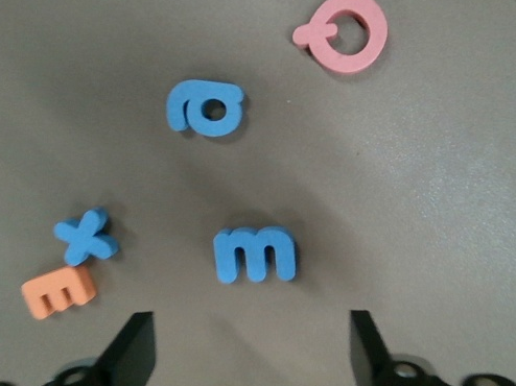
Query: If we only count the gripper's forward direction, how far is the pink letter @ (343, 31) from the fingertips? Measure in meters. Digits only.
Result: 0.024
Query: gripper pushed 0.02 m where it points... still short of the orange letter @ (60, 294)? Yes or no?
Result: yes
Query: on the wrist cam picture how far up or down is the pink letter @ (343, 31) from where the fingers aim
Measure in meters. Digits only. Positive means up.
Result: +0.121
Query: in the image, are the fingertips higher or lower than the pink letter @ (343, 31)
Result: lower
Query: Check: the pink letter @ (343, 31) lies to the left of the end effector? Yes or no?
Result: no
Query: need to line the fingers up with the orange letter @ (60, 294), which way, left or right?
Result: left
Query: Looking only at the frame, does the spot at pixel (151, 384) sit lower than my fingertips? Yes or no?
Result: yes
